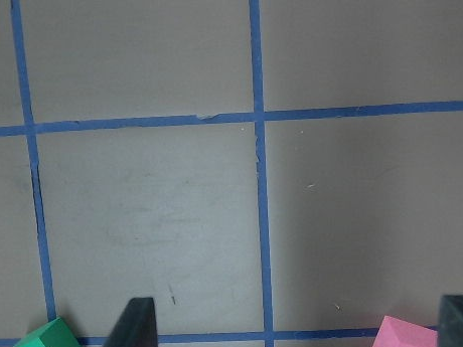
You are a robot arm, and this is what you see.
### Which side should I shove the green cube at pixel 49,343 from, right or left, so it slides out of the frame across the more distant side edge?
Left.

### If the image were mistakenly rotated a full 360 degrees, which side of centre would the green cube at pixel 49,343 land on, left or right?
Left.

